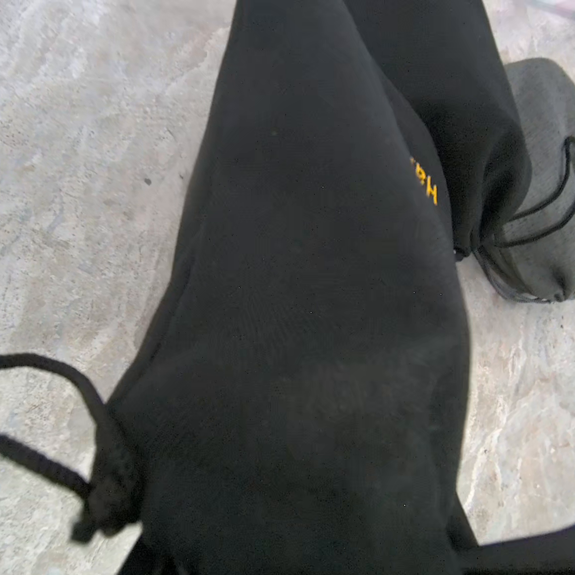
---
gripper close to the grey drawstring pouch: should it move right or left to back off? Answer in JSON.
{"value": "left"}

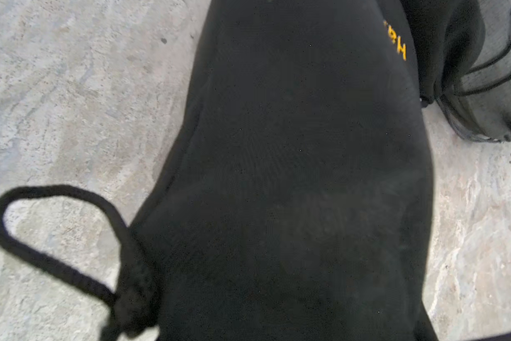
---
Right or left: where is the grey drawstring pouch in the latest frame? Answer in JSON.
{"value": "right"}

